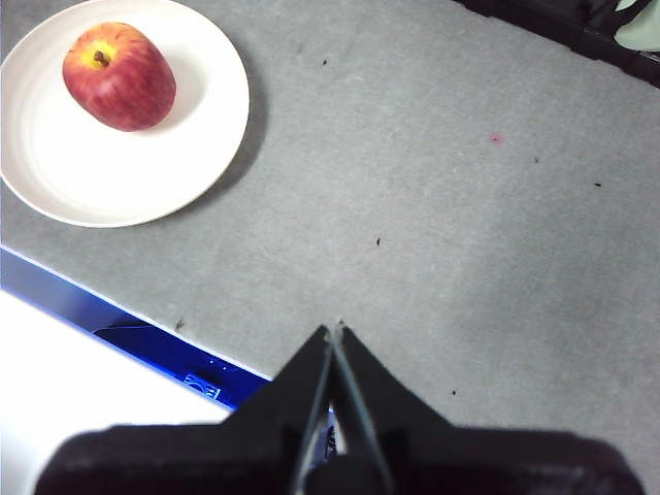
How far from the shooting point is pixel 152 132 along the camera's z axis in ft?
1.254

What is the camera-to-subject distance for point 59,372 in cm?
34.1

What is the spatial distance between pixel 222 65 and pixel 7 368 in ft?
0.944

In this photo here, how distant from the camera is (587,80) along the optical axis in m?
0.407

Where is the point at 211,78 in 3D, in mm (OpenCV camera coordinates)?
(-107, -142, 395)

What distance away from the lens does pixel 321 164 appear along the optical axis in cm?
38.2

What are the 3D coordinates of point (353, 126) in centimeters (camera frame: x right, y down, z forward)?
(1.3, -10.1, 39.0)

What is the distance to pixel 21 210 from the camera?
1.191 ft

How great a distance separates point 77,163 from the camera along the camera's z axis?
0.374 meters

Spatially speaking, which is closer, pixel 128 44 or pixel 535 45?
pixel 128 44

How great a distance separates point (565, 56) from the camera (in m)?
0.413

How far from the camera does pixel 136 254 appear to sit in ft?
1.176

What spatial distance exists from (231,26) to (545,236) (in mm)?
320

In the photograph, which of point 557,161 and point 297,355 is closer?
point 297,355

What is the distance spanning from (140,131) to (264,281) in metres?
0.162

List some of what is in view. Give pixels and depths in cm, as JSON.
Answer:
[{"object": "blue strip", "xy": [124, 310], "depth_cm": 34.7}]

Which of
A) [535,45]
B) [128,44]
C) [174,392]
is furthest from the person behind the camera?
[535,45]

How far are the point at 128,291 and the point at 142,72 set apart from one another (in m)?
0.158
